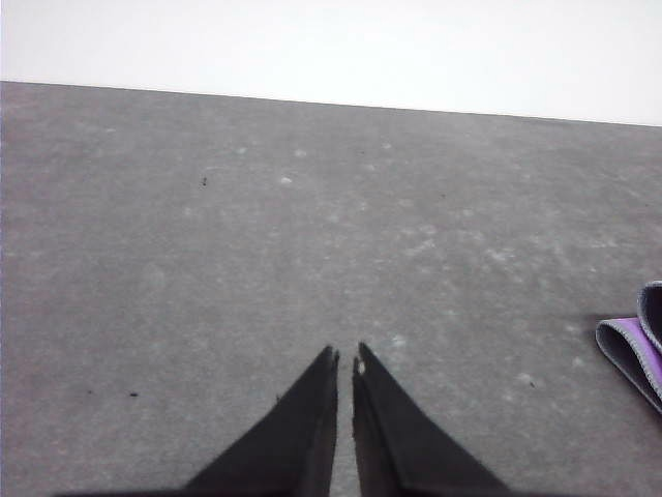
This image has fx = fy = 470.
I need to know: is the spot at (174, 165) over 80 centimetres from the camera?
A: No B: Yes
A
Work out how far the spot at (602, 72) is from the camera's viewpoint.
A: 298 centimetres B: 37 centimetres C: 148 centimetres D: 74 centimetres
D
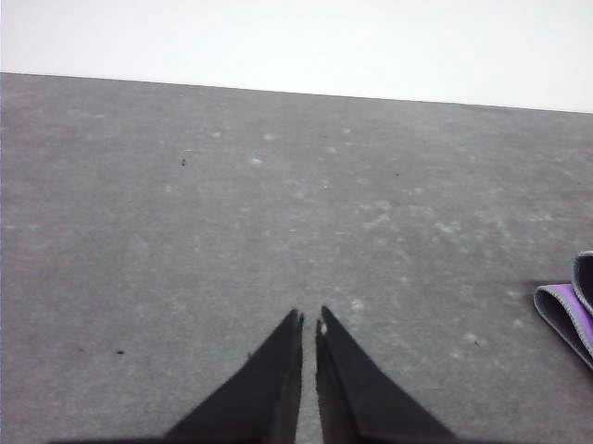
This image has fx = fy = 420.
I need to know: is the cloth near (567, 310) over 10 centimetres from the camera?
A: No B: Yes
B
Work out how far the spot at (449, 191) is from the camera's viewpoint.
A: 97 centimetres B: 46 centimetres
B
